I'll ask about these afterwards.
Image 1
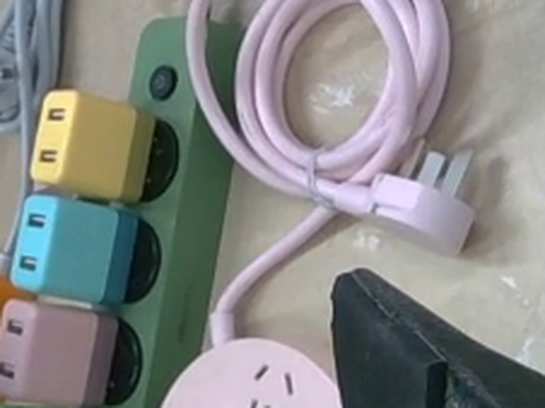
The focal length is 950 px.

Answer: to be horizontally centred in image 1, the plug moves right.
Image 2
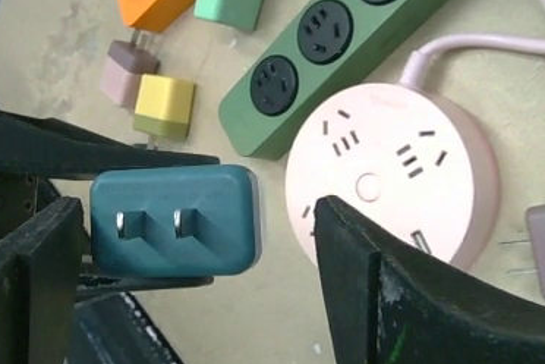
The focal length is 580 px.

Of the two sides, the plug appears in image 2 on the left.
